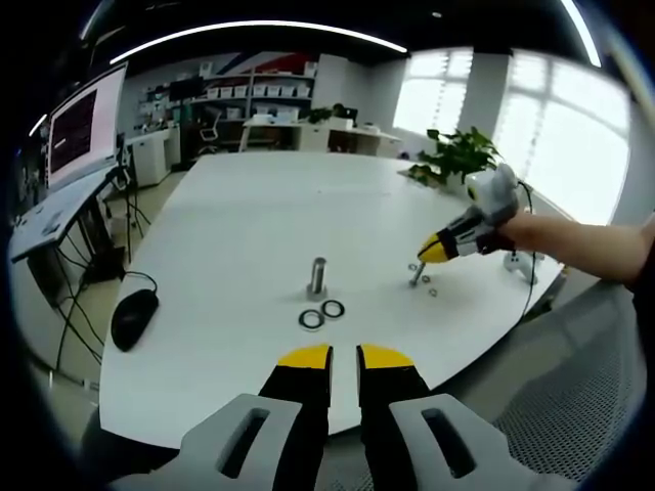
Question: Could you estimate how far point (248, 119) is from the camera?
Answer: Approx. 165.8 in.

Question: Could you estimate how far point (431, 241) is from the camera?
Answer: Approx. 13.4 in.

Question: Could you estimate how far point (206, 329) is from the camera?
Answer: Approx. 9.3 in.

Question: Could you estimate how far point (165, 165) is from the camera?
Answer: Approx. 100.7 in.

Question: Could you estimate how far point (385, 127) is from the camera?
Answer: Approx. 165.1 in.

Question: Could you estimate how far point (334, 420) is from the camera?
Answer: Approx. 7.1 in.

